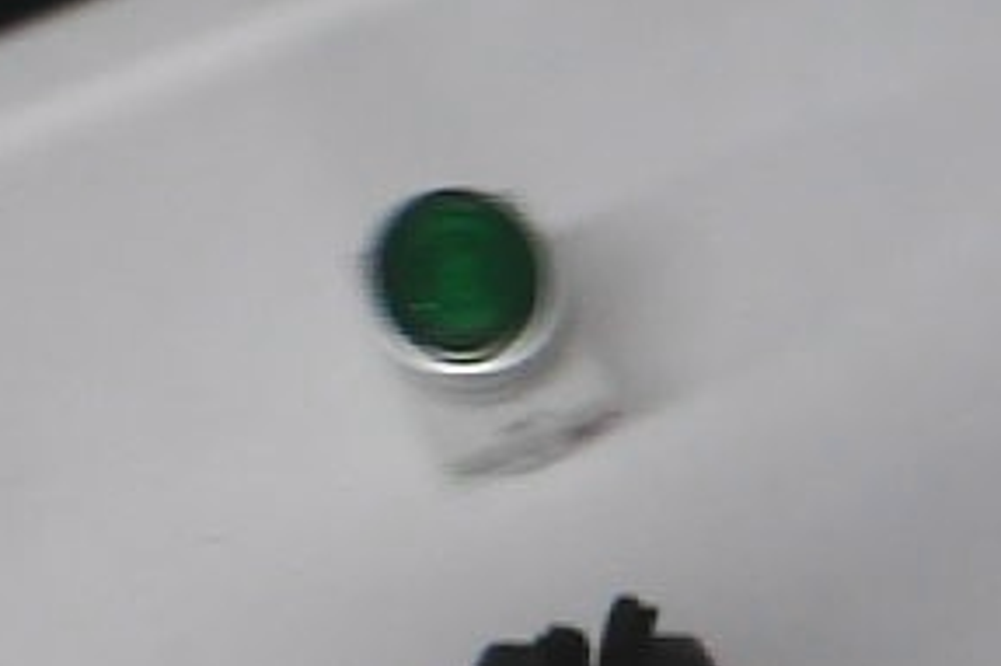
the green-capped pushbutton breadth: 22 mm.
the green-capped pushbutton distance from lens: 225 mm.
